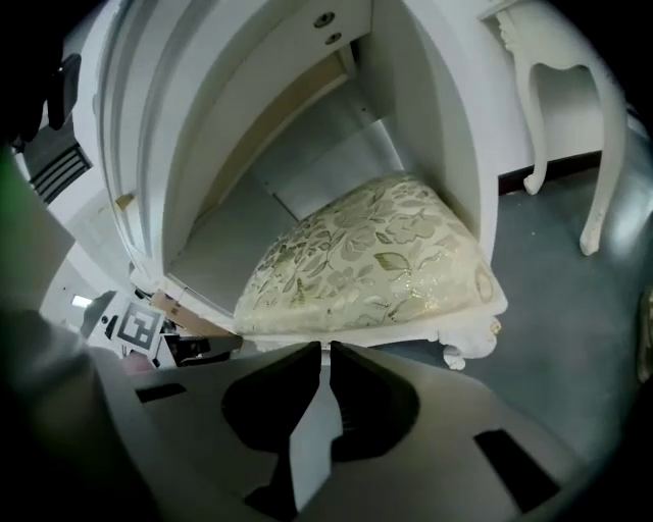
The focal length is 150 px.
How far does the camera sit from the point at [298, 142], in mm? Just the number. 522
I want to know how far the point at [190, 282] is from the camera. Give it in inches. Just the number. 14.2
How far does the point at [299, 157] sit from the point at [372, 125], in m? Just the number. 0.319
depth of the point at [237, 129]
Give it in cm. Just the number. 11.9
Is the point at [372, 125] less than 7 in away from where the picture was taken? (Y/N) N
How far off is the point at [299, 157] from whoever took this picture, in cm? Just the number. 57.5
